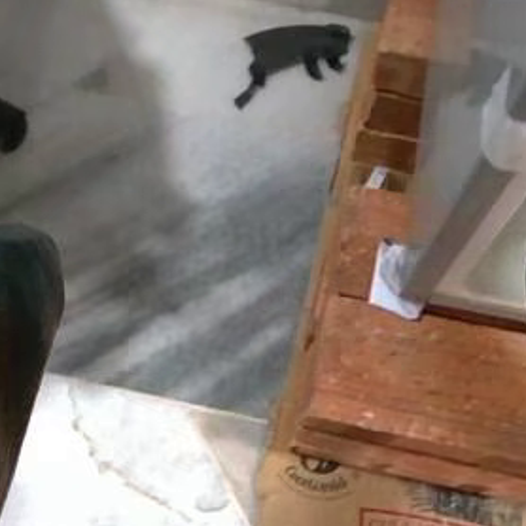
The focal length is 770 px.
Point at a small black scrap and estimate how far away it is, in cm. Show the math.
Position in the image: (294, 55)
Edges: (248, 70), (351, 33)
Apparent span = sqrt((351 - 248)**2 + (70 - 33)**2) = 109 px
True span ~ 12.8 cm
Distance = focal length * true span / apparent span = 770 * 12.8 / 109 = 90.4 cm
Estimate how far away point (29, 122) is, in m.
0.843
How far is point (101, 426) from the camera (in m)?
0.716
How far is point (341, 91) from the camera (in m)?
0.852
